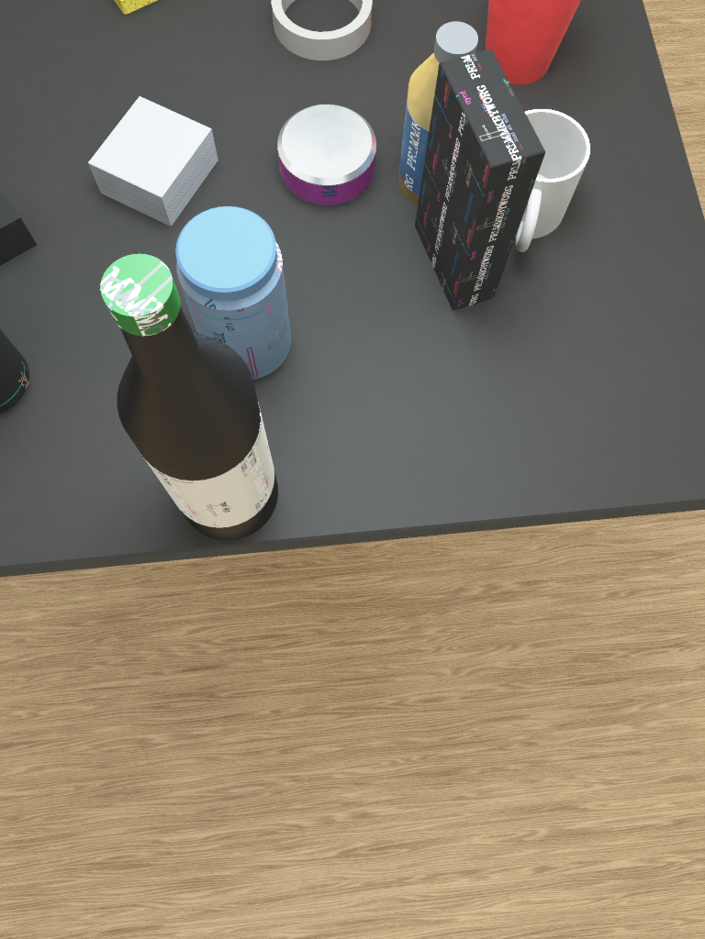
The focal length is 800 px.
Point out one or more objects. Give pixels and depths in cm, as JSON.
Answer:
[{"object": "bottle", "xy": [189, 405], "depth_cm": 40.4}, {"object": "jar", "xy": [236, 285], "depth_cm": 52.2}]

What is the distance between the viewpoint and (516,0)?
26.01 inches

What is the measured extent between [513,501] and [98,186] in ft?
1.46

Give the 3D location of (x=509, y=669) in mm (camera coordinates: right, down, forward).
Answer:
(276, 352, 1408)

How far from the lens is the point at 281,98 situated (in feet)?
2.43

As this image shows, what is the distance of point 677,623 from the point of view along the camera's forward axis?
1.44 m

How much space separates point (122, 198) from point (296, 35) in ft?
0.74

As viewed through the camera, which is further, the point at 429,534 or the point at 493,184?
the point at 429,534

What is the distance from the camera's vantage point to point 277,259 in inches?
21.60

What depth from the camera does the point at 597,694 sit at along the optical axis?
1.40 m

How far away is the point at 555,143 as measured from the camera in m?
0.68

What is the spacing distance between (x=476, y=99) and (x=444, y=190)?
0.279 feet

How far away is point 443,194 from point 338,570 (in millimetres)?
946

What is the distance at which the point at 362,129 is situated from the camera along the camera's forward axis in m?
0.69

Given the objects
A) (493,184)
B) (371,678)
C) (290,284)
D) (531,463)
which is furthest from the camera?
(371,678)

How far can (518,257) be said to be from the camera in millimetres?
692

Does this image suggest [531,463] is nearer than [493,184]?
No

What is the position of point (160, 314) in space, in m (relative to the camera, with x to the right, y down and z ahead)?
(-0.081, -0.065, 0.336)
